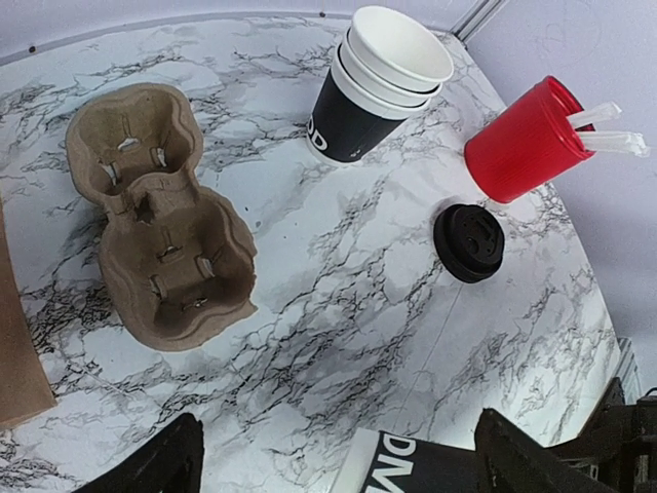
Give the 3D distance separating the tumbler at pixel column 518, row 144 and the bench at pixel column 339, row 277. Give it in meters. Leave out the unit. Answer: 0.264
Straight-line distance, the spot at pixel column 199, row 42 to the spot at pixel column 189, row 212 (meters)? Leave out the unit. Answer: 0.236
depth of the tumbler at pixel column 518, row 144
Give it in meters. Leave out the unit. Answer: 0.353
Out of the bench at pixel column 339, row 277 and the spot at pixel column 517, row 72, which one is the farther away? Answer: spot at pixel column 517, row 72
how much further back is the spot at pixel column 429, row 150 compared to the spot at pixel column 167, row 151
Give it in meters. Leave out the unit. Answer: 0.149
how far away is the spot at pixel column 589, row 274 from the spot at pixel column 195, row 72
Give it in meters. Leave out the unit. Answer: 0.656
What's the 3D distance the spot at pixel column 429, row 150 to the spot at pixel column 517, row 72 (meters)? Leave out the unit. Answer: 0.376
